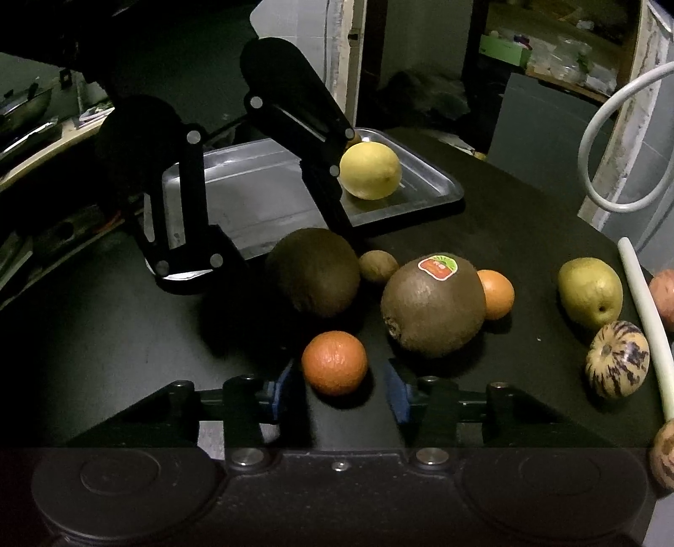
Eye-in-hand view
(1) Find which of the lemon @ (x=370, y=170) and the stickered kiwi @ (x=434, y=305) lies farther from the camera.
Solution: That would be the lemon.
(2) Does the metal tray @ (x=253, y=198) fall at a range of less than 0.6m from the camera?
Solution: Yes.
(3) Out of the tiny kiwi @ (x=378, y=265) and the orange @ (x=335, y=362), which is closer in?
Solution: The orange is closer to the camera.
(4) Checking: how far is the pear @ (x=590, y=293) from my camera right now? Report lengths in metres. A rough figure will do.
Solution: About 0.17m.
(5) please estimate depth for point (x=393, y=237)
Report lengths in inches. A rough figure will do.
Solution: Roughly 10in.
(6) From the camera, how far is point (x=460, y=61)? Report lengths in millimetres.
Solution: 1385mm.
